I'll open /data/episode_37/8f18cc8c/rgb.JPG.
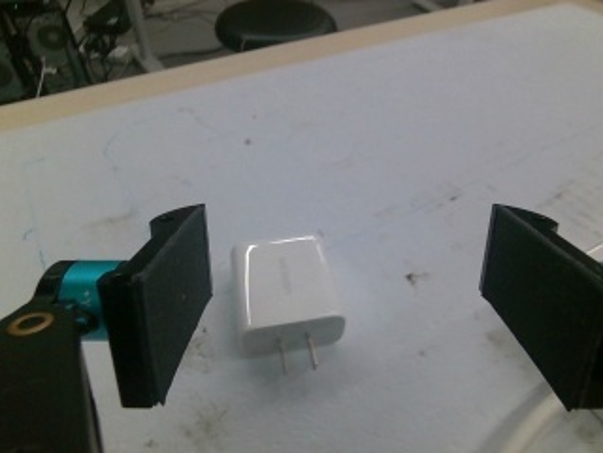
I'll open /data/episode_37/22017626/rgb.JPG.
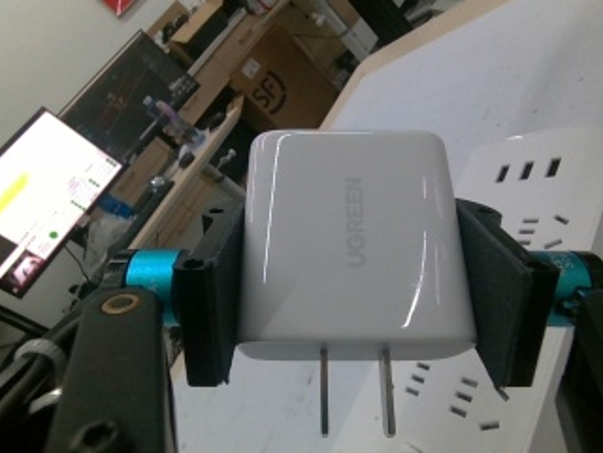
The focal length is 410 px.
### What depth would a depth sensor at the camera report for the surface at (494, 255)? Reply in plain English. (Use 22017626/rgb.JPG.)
Roughly 8.2 cm from the viewpoint.

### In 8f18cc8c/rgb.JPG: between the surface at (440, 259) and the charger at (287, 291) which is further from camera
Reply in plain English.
The surface at (440, 259), by depth.

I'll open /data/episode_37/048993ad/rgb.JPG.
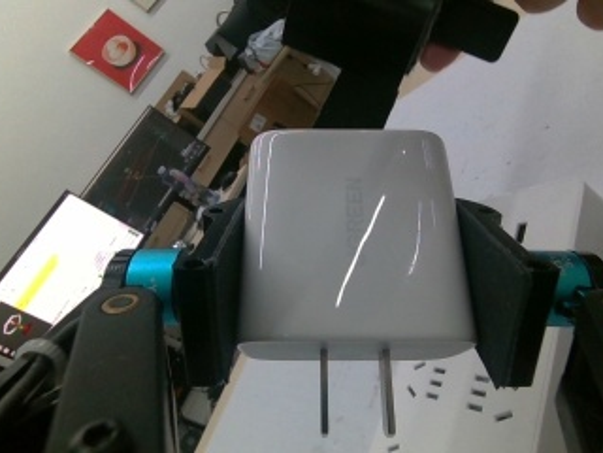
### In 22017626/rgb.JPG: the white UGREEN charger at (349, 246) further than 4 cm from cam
Yep

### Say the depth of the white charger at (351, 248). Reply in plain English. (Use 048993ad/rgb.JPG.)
Approximately 9.3 cm.

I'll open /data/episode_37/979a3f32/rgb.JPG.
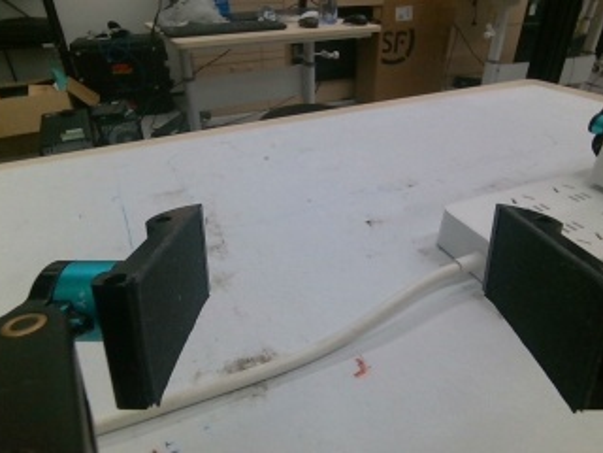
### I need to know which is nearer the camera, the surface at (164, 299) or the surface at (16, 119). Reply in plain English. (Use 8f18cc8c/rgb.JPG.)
It looks like the surface at (164, 299) is nearer.

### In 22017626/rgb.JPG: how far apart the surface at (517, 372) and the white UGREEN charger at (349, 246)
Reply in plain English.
Roughly 4.2 cm in a straight line.

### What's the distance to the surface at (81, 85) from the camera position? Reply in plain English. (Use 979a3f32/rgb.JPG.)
The surface at (81, 85) sits about 236.9 cm away.

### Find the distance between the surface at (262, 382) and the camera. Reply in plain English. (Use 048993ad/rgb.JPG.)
41.5 cm from the camera.

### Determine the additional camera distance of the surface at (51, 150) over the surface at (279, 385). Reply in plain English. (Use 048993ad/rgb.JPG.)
Something like 240.2 cm.

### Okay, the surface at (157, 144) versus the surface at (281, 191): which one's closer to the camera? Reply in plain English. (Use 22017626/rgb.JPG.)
Pretty sure it's the surface at (281, 191).

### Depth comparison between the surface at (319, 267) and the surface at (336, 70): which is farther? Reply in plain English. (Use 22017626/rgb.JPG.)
the surface at (336, 70)

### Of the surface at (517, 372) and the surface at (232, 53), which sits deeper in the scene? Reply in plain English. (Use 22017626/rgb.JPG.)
The more distant is the surface at (232, 53).

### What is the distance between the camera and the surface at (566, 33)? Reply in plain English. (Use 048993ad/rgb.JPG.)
Around 31.6 cm.

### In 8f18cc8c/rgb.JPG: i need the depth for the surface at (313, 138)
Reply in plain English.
Maybe 30.5 cm.

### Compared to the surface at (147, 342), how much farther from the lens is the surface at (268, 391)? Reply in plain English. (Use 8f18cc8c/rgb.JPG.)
Around 10.8 cm deeper.

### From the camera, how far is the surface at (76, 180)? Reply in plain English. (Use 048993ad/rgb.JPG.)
Looks like 283.1 cm.

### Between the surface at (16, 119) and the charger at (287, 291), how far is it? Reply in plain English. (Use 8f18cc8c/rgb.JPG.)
Looks like 27.6 cm.

